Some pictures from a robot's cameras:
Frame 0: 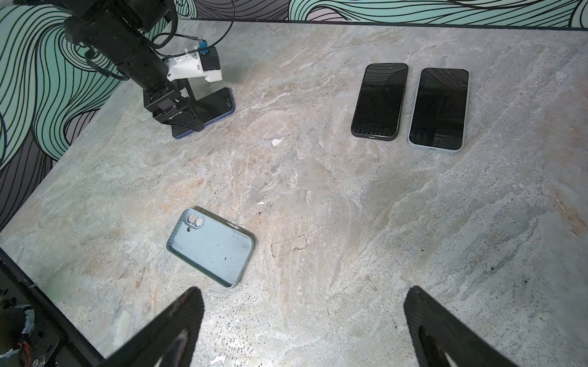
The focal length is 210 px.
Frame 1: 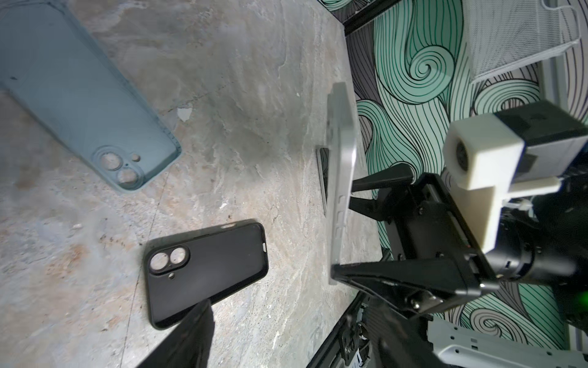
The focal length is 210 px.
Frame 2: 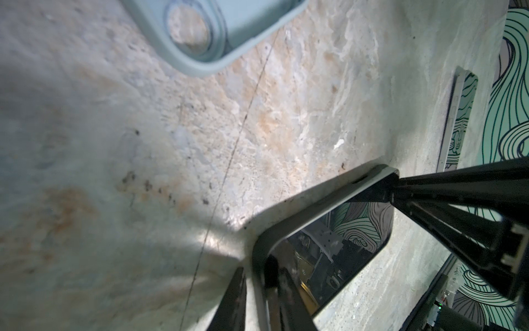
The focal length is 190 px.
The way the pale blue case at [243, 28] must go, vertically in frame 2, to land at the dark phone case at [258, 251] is down.
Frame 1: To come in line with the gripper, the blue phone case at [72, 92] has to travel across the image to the right.
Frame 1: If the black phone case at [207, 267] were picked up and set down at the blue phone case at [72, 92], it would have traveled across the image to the left.
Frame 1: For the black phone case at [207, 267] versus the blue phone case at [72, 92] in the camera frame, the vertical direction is down.
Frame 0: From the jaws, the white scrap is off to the left as seen in the photo.
